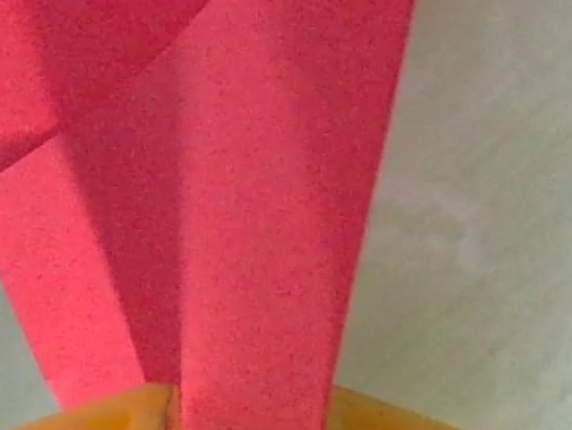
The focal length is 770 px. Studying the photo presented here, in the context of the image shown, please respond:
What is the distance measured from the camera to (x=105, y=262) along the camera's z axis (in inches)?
4.37

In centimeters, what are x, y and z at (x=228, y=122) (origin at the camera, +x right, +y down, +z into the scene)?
(-0.8, -1.3, 10.8)

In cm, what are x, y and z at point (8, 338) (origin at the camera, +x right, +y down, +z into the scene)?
(-4.2, 1.9, 11.6)

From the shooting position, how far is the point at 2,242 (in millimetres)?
114

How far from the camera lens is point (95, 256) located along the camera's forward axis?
11.1 centimetres

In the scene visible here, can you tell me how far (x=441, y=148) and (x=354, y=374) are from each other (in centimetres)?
3.3

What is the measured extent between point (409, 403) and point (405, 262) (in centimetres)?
1.9

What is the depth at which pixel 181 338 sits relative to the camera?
108mm

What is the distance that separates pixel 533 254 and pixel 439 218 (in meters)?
0.013

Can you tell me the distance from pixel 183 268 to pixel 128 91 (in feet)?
0.088

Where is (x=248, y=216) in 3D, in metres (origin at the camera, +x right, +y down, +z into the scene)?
(-0.005, 0.000, 0.107)

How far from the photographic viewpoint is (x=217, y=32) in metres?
0.108

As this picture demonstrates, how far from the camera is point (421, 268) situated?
4.27 inches

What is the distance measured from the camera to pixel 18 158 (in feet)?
0.374

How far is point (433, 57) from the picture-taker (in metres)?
0.108

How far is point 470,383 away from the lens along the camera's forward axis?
0.108 metres

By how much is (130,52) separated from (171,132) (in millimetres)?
14
